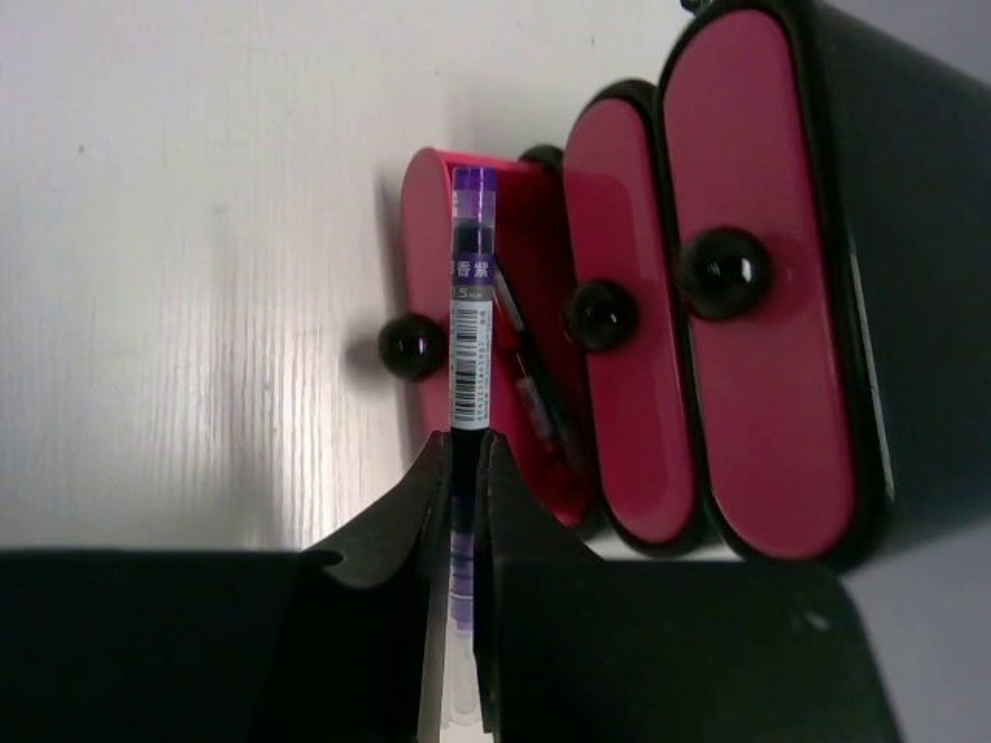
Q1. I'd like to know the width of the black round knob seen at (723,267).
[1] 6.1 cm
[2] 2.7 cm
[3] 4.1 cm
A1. [2]

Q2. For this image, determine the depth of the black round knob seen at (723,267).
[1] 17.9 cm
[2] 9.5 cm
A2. [1]

